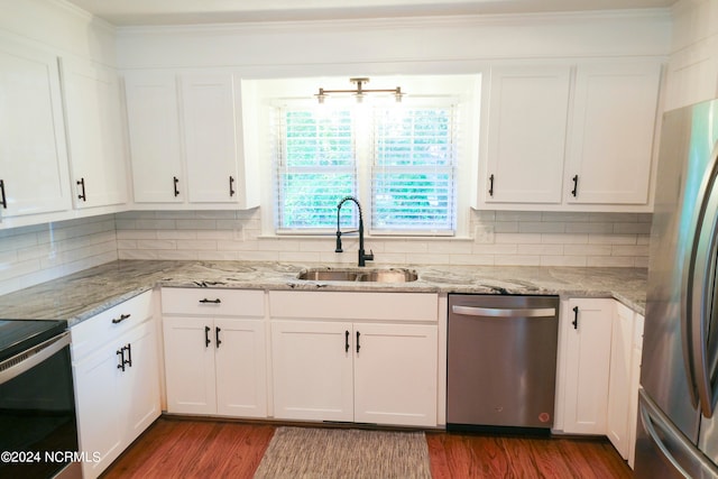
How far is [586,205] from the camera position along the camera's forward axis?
265 centimetres

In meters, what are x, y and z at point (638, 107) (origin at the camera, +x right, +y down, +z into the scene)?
(1.58, -0.75, 2.52)

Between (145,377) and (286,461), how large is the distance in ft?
3.09

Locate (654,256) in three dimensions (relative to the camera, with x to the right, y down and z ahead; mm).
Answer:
(1138, 65, 1714)

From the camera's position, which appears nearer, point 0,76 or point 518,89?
point 0,76

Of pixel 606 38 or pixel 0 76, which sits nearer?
pixel 0 76

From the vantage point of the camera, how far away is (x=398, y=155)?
120 inches

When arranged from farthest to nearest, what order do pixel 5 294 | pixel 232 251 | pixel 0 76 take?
1. pixel 232 251
2. pixel 5 294
3. pixel 0 76

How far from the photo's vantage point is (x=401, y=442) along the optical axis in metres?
2.52

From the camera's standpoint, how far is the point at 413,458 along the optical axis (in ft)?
7.82

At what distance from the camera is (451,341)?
2.49 metres

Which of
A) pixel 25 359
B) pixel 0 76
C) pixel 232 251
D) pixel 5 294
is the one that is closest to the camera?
pixel 25 359

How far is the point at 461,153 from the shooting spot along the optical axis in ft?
9.91

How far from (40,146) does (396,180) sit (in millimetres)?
2040

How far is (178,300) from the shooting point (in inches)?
103

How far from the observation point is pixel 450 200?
307 centimetres

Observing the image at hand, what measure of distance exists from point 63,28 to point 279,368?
7.20 feet

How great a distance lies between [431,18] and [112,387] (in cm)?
264

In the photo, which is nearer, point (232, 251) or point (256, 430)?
point (256, 430)

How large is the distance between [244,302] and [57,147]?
1258 millimetres

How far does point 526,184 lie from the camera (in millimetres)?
2658

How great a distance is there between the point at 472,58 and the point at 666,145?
1.27 m

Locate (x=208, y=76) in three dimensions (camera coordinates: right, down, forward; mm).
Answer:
(-923, -995, 2723)
